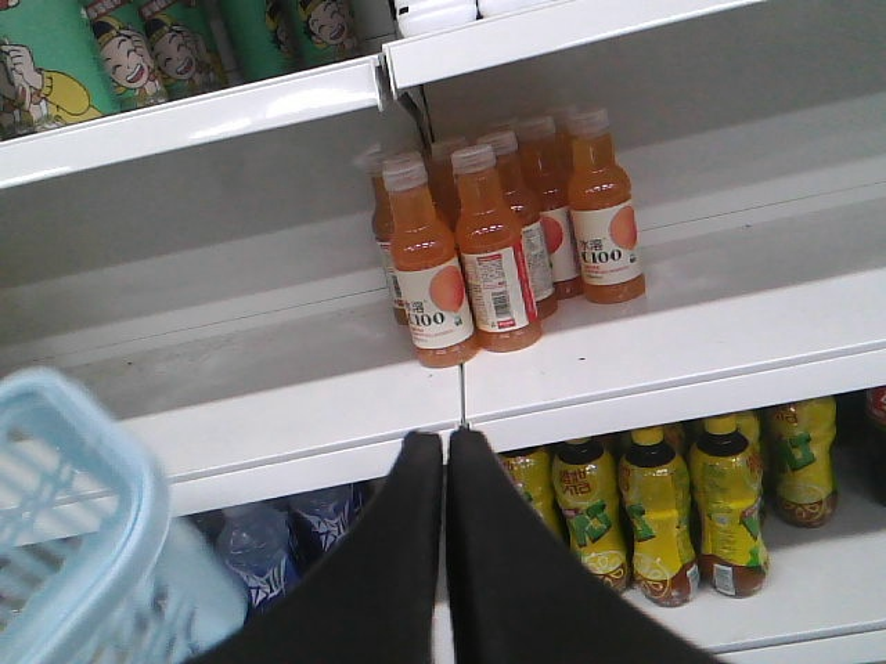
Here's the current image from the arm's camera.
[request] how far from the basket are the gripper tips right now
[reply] That's about 18.4 cm.
